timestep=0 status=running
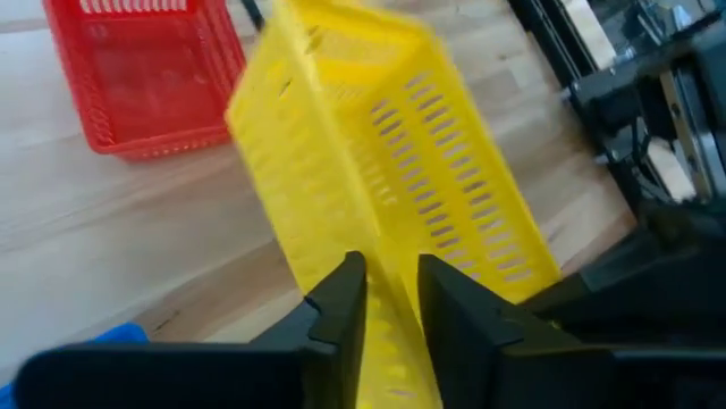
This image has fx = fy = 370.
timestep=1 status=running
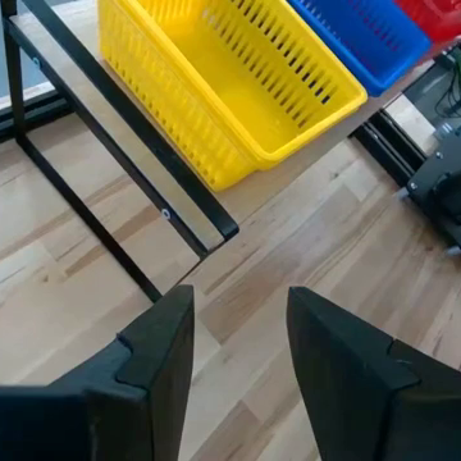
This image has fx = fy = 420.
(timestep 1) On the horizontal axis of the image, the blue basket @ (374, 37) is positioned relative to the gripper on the right.
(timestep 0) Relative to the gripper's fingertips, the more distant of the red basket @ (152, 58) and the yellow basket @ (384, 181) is the red basket.
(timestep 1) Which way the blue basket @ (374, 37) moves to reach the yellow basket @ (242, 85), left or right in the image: left.
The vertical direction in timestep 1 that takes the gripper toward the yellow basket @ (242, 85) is up.
